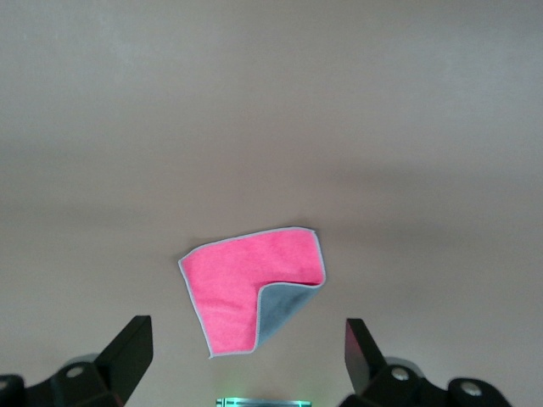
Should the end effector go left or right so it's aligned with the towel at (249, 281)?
left
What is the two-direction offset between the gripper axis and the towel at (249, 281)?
2.7 cm to the left and 12.3 cm down
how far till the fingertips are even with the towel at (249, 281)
40.3 cm
